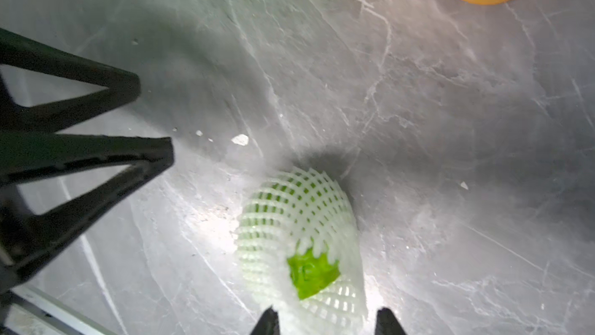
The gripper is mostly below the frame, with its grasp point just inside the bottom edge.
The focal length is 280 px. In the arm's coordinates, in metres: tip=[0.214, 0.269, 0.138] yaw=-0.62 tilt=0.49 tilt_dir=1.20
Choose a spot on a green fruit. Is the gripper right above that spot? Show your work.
Green fruit: at (313, 272)
Going straight down, the gripper lands at: (336, 253)
Gap right in the image ~ -0.013 m
Gap up in the image ~ -0.008 m
Image right, in the arm's axes = (cos(yaw), sin(yaw)) = (cos(-0.62), sin(-0.62)) = (0.814, -0.581)
Image up, in the arm's axes = (-sin(yaw), cos(yaw)) = (0.581, 0.814)
Move = gap right * image right + gap up * image up = -0.013 * (0.814, -0.581) + (-0.008) * (0.581, 0.814) = (-0.015, 0.001) m
New position = tip + move = (0.214, 0.269) + (-0.015, 0.001) = (0.199, 0.270) m
Length of the move = sqrt((-0.015)**2 + 0.001**2) = 0.015 m
Lined up (within 0.02 m)? 0.015 < 0.02, so yes
